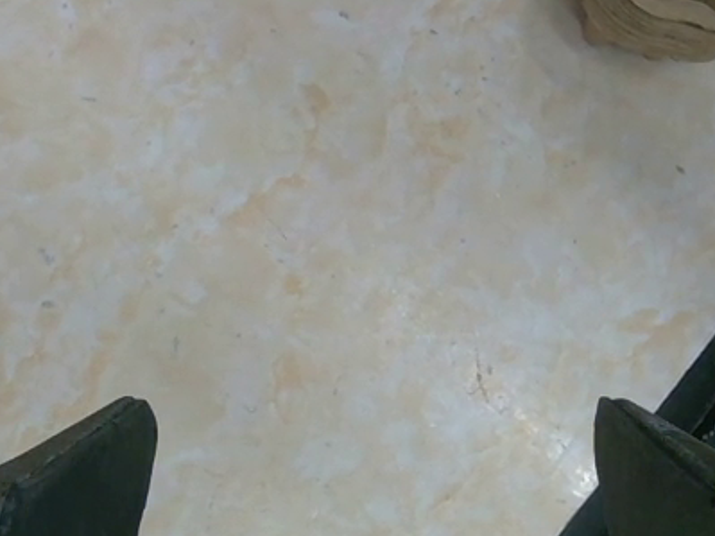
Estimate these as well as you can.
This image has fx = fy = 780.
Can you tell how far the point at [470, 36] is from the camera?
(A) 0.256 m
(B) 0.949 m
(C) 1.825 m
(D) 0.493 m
D
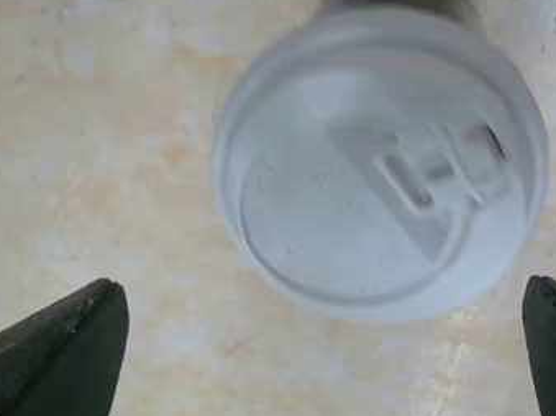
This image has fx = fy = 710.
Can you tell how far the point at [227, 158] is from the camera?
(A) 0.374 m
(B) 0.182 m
B
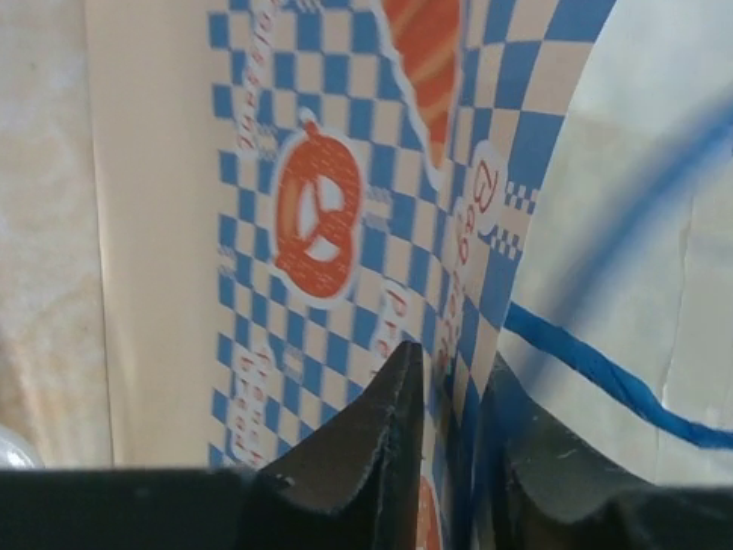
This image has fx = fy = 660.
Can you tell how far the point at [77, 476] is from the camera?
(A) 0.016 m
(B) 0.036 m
B
